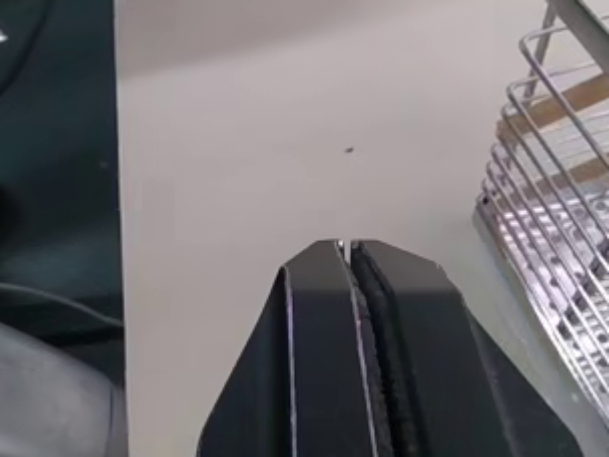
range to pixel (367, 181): 35.4 cm
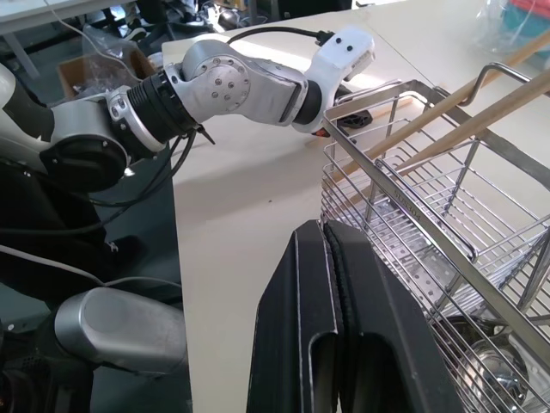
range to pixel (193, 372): 26.4 cm
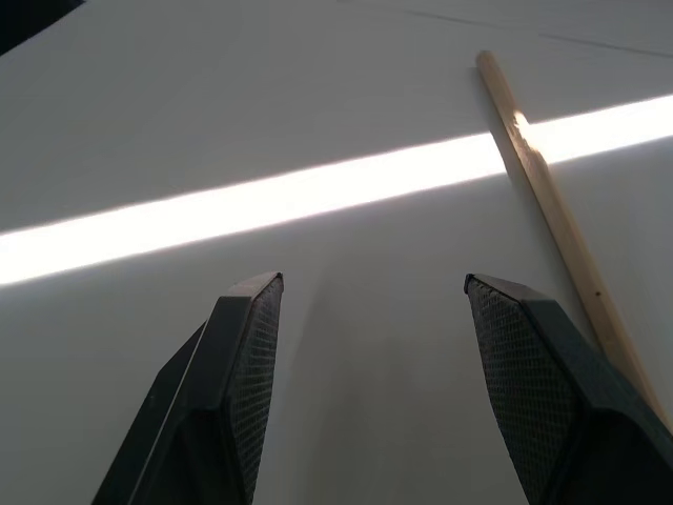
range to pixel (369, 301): 12.8 cm
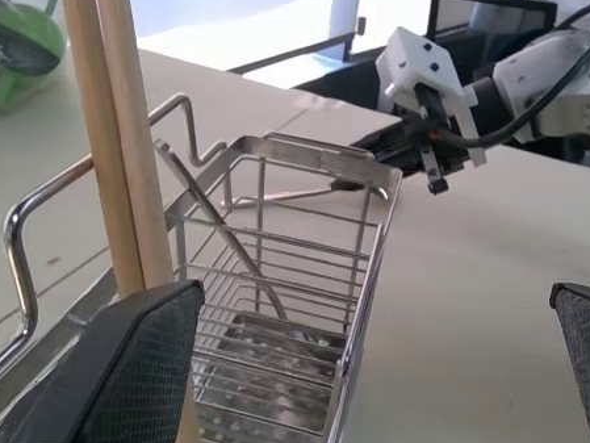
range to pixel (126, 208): 13.2 cm
